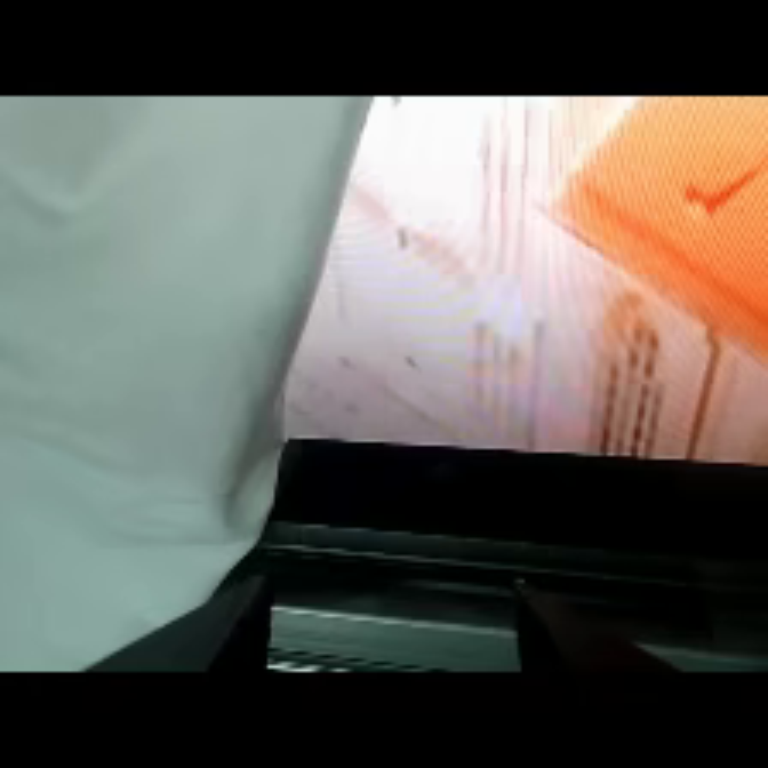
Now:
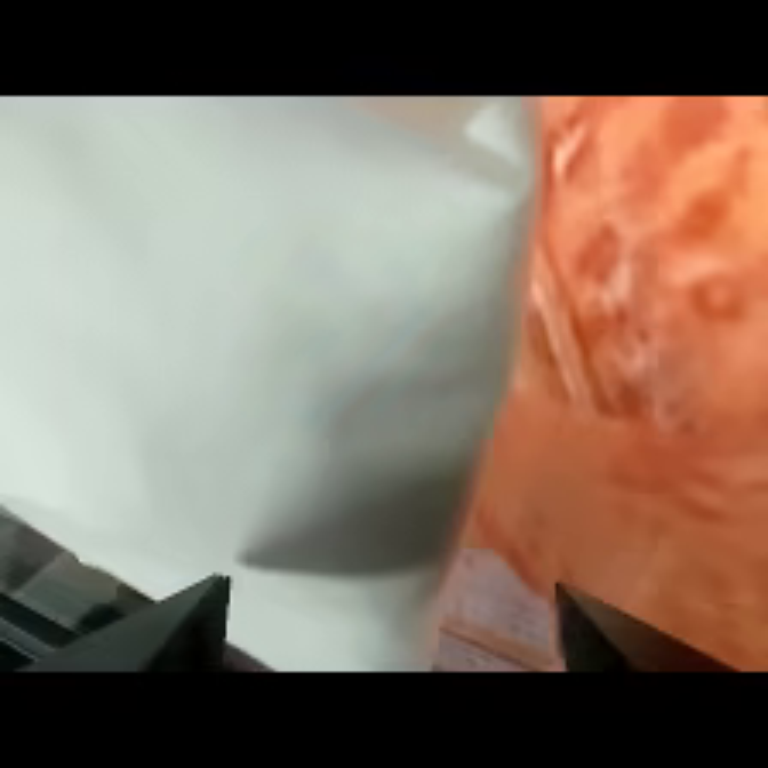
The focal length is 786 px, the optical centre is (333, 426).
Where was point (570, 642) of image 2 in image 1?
on the gripper
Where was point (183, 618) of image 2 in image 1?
on the gripper
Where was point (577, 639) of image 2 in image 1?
on the gripper
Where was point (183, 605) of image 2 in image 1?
on the gripper
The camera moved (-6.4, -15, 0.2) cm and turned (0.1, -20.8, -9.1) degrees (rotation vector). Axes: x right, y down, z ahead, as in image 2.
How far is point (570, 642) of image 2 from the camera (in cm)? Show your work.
In image 1: it moves with the camera, so can't triangulate
Depth: about 15.3 cm
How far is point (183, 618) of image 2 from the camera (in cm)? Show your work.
In image 1: it moves with the camera, so can't triangulate
Depth: about 13.8 cm
